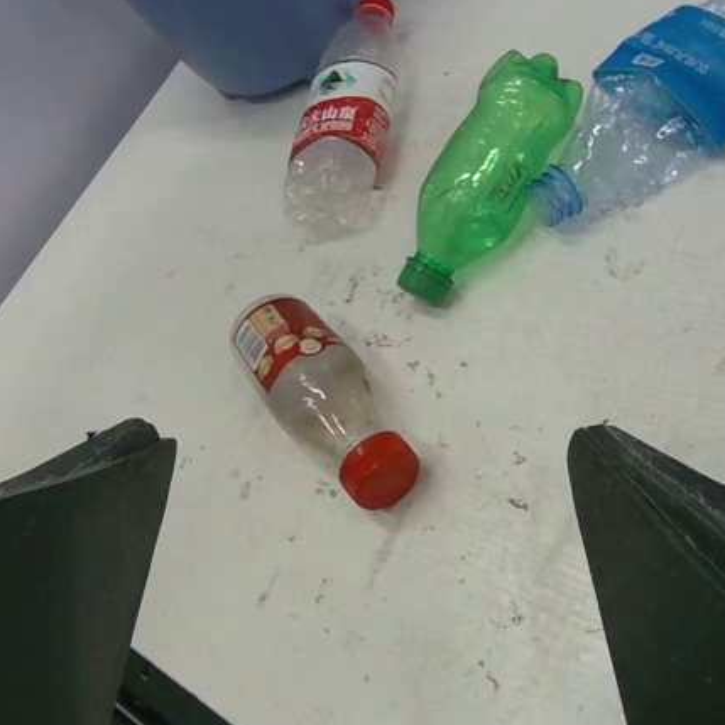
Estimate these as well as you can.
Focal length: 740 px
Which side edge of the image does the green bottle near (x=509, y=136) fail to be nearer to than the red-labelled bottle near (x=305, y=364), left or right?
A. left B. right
A
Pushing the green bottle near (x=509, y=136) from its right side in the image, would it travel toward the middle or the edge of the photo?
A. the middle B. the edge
A
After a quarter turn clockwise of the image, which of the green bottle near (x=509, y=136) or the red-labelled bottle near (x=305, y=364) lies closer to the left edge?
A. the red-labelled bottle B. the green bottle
A
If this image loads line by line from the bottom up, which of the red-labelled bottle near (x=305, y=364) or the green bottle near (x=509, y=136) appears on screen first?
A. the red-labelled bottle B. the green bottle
A
